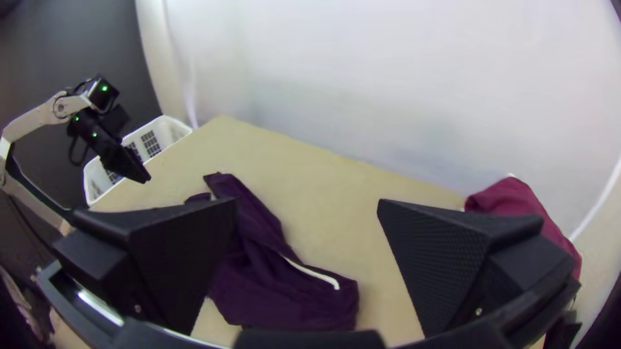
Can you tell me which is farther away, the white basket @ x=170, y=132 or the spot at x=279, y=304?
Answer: the white basket @ x=170, y=132
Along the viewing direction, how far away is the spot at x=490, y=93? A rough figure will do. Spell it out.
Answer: three hundred sixty-three millimetres
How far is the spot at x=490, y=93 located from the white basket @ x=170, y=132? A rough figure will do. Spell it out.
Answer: one thousand two hundred ninety-three millimetres
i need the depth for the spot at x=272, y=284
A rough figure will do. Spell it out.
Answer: two hundred ninety-four millimetres
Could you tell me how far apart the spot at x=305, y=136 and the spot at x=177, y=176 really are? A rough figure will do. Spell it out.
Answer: four hundred forty-three millimetres
